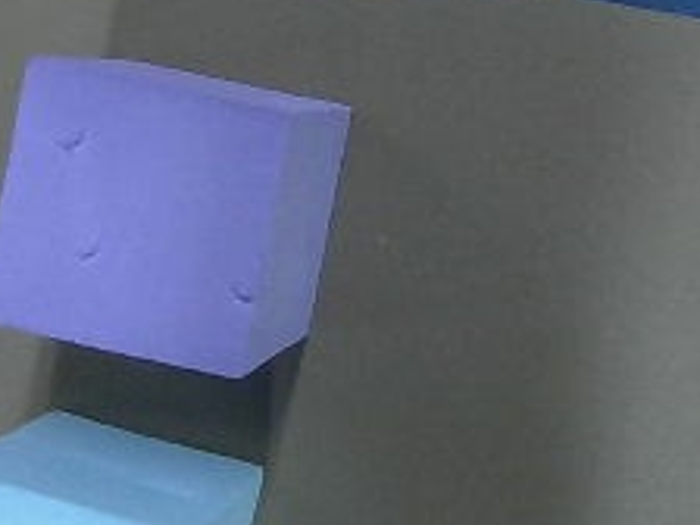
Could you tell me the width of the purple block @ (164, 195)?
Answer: ~7.6 cm
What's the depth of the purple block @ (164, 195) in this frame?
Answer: ~31.5 cm
